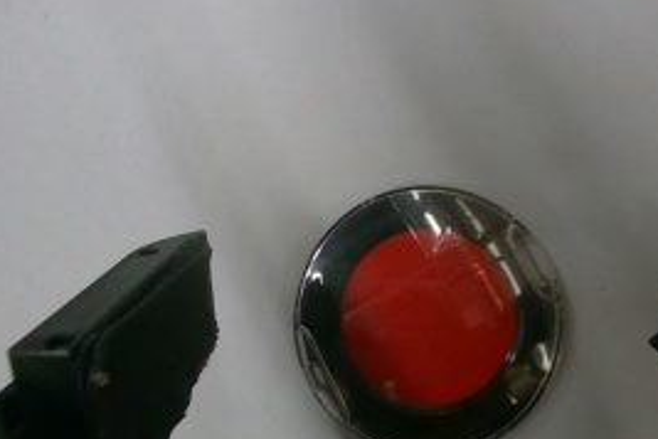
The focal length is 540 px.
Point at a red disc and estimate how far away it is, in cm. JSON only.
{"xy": [430, 316], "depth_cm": 12.3}
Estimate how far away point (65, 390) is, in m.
0.06
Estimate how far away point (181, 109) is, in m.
0.14
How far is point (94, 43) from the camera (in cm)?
14.2
